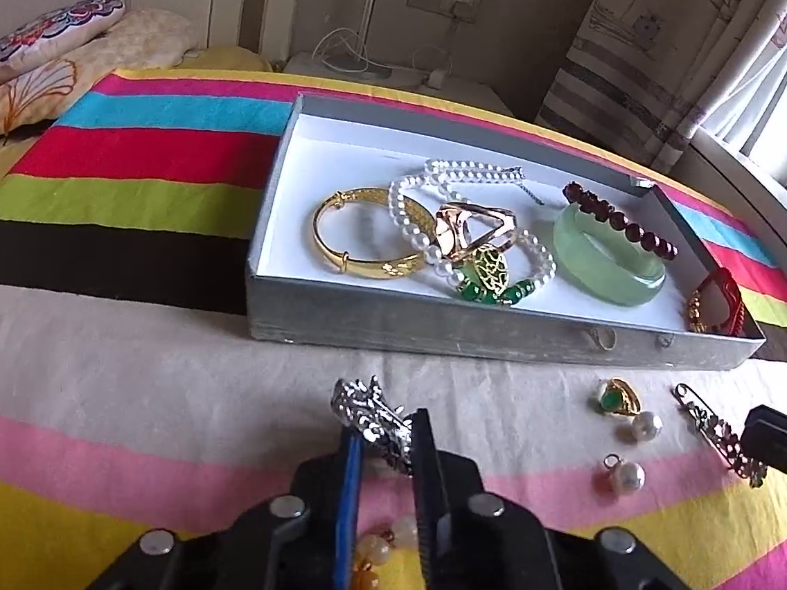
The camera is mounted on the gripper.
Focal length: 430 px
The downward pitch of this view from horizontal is 44 deg.
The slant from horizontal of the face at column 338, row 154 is 4 deg.
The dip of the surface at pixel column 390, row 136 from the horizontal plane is 69 deg.
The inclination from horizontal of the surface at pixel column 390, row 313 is 90 deg.
